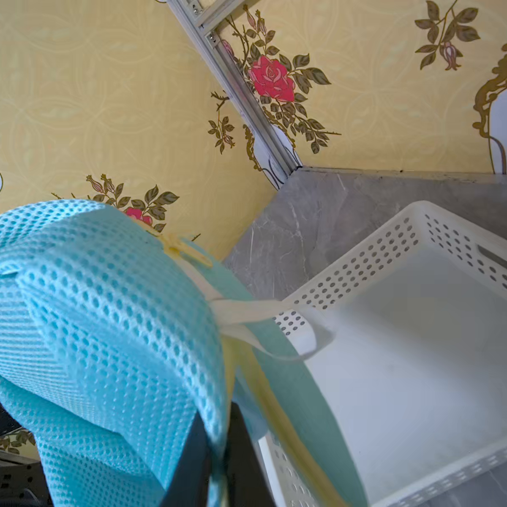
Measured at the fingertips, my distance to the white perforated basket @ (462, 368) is 379 mm.
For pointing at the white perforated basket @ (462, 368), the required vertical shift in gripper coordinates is down.
